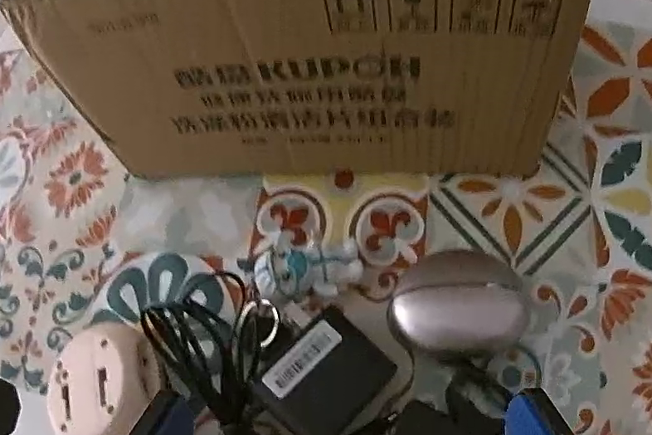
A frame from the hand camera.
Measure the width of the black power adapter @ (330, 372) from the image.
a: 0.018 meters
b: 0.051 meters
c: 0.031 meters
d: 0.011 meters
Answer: b
